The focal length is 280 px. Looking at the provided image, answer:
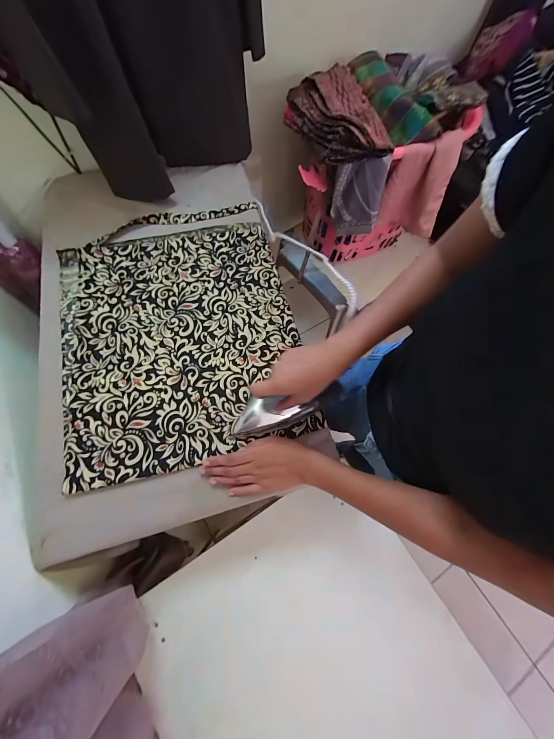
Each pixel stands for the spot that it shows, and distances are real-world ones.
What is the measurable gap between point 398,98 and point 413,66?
26.9 cm

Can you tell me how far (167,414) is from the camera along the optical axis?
0.48 meters

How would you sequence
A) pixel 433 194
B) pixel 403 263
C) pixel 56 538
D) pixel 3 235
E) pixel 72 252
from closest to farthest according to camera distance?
1. pixel 56 538
2. pixel 72 252
3. pixel 3 235
4. pixel 433 194
5. pixel 403 263

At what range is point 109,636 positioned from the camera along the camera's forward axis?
392mm

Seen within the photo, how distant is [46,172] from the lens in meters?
0.62

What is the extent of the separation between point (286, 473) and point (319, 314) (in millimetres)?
1359

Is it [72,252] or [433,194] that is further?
[433,194]

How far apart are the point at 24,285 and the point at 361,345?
2.758ft

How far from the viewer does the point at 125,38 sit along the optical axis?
59.2 cm

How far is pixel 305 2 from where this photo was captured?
732 mm

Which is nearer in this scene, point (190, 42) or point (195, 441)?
point (195, 441)

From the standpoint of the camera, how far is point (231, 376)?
19.88 inches

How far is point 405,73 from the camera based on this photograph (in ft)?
2.55

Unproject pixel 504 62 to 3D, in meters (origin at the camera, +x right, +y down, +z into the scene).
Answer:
(0.677, -0.913, 0.825)

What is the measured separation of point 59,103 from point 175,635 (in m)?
0.94

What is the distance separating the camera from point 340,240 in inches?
37.73

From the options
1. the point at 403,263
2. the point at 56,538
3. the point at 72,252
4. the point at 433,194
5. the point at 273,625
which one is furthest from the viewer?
the point at 403,263

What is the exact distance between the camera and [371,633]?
50.9cm

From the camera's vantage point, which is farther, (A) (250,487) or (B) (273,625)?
(B) (273,625)

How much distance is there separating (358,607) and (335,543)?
0.11 metres

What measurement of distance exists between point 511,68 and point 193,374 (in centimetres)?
128.8

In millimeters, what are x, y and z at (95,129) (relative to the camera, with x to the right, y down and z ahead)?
(-335, -445, 514)

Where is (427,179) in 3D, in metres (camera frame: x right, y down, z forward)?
(0.405, -0.512, 0.746)
